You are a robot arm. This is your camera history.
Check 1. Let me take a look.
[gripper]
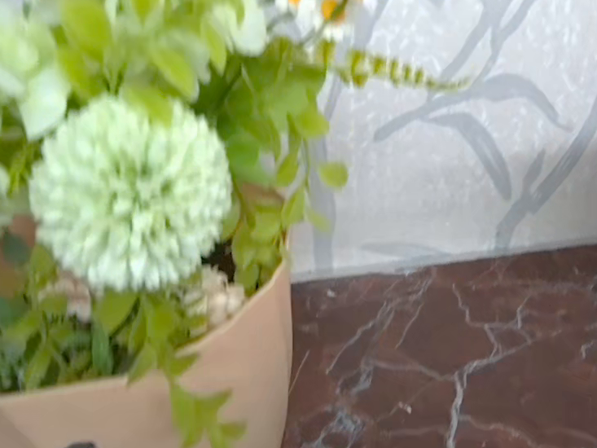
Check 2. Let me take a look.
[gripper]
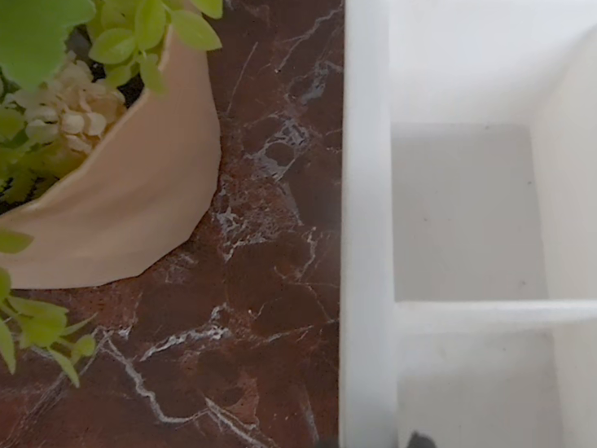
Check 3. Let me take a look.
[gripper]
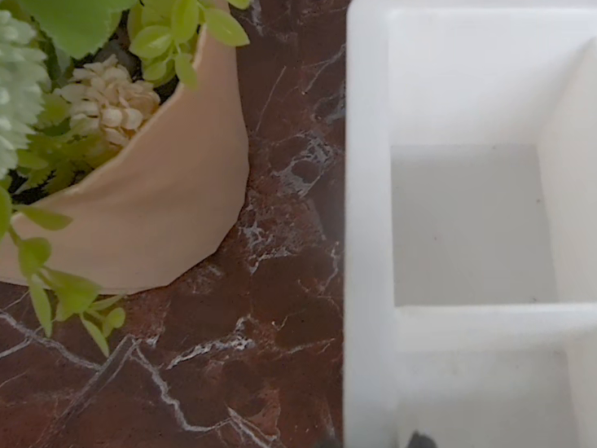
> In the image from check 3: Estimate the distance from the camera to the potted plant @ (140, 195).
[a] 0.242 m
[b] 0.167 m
a
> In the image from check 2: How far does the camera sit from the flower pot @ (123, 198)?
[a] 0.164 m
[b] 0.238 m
b
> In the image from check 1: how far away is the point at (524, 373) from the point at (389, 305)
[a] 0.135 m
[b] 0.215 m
a
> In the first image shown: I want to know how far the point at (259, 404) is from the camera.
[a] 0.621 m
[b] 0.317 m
b
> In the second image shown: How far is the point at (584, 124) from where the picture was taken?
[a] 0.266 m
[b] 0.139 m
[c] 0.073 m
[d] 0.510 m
b
